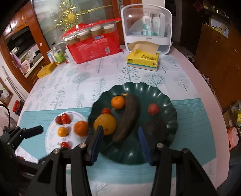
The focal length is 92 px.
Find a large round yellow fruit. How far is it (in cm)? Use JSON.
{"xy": [105, 123], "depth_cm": 20.0}
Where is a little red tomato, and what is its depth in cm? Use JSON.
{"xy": [106, 111], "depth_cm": 24.3}
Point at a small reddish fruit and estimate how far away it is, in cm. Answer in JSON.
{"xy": [153, 109], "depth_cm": 22.6}
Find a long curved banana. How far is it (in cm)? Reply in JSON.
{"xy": [128, 117], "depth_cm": 21.3}
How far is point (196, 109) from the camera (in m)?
0.231
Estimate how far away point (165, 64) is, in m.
0.376
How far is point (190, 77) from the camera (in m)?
0.313
